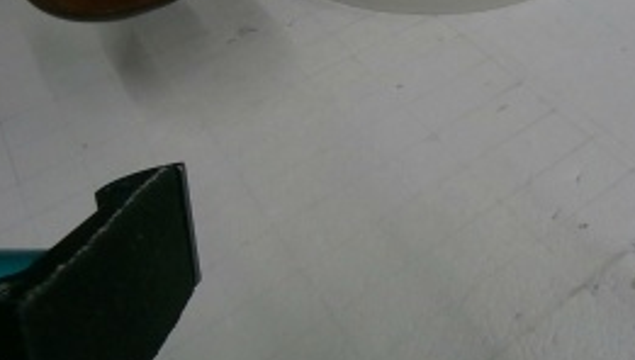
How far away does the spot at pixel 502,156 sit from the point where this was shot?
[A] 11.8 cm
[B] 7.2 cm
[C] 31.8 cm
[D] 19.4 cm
[D] 19.4 cm
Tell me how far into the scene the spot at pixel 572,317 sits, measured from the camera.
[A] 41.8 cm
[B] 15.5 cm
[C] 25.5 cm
[B] 15.5 cm
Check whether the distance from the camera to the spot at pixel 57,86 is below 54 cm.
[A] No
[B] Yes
[B] Yes
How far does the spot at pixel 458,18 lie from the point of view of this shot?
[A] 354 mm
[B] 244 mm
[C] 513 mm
[B] 244 mm
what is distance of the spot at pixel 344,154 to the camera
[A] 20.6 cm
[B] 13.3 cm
[A] 20.6 cm
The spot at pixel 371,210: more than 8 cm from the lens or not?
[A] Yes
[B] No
[A] Yes
